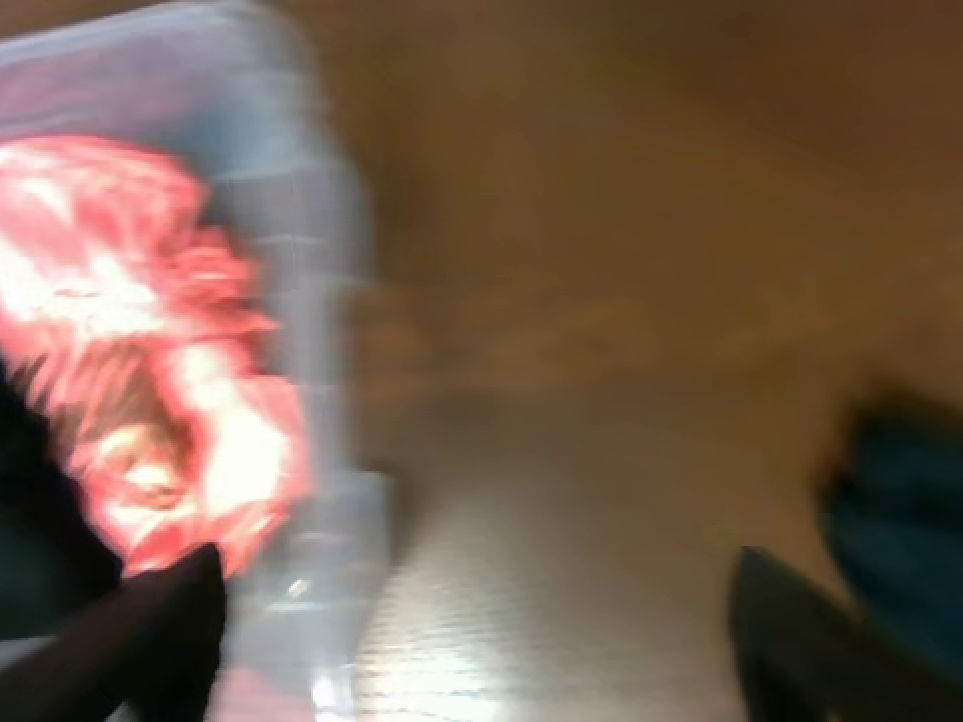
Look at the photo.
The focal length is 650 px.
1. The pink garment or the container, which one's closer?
pink garment
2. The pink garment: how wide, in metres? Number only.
0.130
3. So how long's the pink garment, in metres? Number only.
0.232
